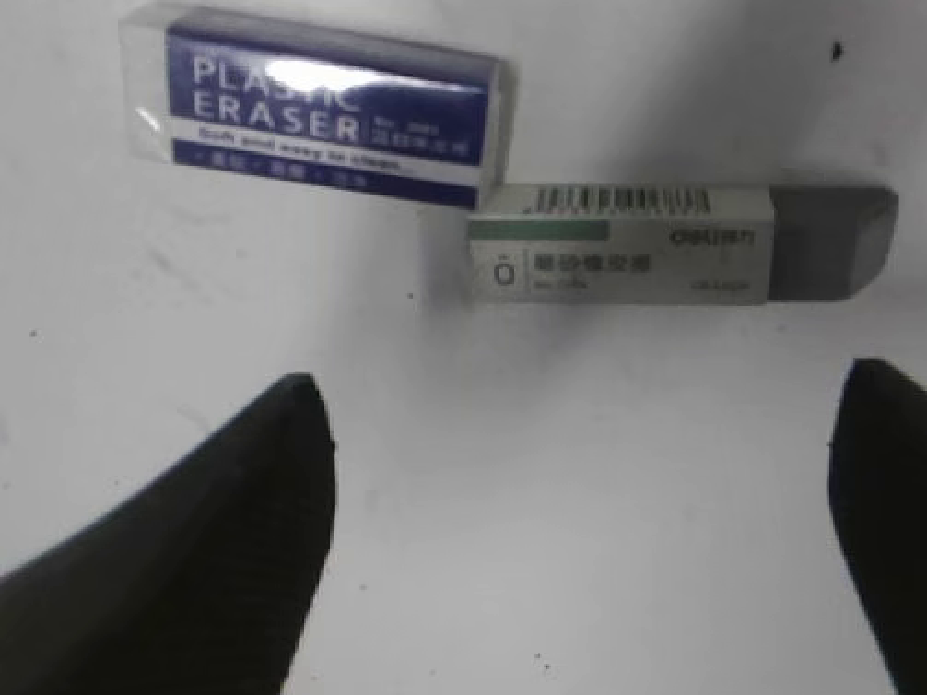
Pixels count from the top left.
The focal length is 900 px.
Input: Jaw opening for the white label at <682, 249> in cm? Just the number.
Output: 1.8
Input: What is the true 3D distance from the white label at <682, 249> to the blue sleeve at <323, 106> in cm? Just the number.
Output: 5.6
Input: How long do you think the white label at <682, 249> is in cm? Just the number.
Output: 4.6
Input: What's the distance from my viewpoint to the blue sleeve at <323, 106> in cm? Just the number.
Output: 12.6
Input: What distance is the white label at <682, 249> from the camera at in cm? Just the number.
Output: 13.9
